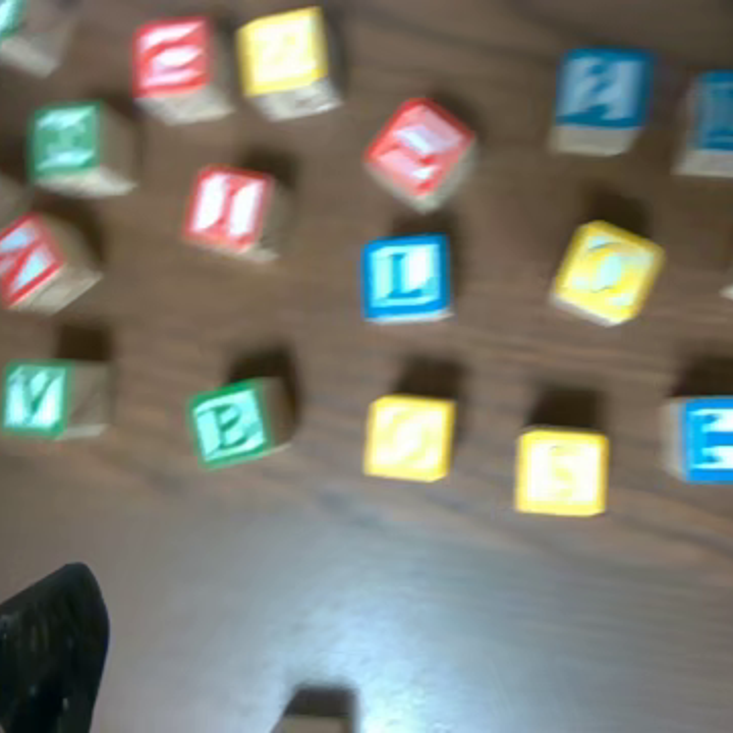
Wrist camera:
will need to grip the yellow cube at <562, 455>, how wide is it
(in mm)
33
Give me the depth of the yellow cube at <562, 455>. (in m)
0.249
